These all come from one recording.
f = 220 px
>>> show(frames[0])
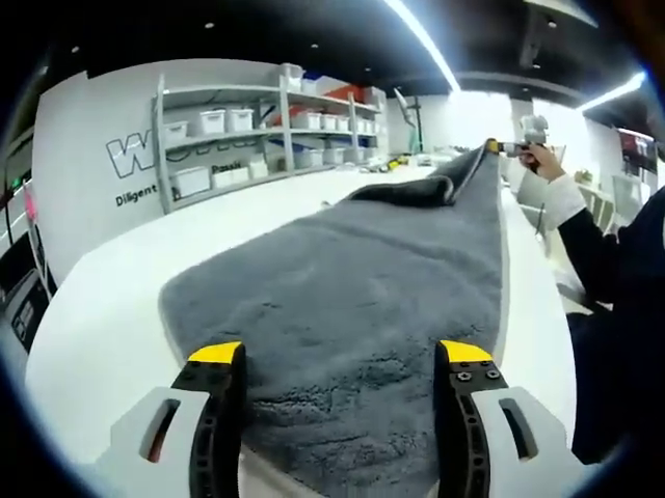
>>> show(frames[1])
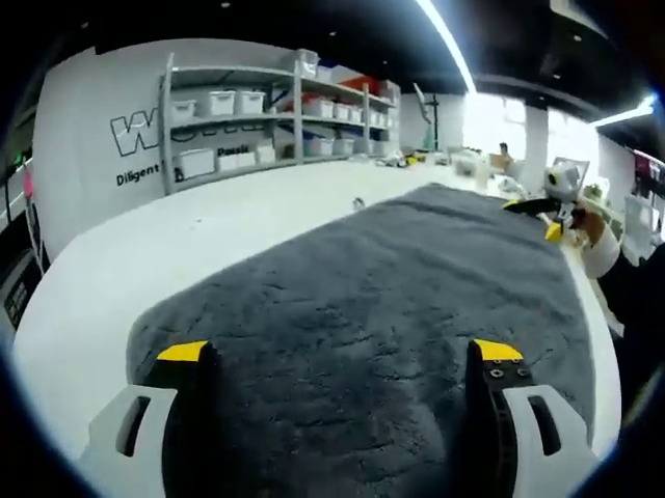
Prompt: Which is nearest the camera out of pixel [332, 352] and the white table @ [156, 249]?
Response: Pixel [332, 352]

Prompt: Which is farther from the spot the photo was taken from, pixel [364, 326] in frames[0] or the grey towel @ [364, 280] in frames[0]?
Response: The grey towel @ [364, 280] in frames[0]

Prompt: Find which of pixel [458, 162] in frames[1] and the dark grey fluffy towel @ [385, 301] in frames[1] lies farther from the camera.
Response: Pixel [458, 162] in frames[1]

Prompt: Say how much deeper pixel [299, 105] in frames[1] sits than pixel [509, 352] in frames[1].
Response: 2.101 meters

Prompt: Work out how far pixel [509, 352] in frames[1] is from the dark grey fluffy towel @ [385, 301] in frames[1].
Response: 0.088 meters

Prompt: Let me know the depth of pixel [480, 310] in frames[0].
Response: 0.133 meters

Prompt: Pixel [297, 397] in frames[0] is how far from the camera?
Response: 0.094 meters

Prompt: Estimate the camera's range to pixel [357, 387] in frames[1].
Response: 0.083 meters

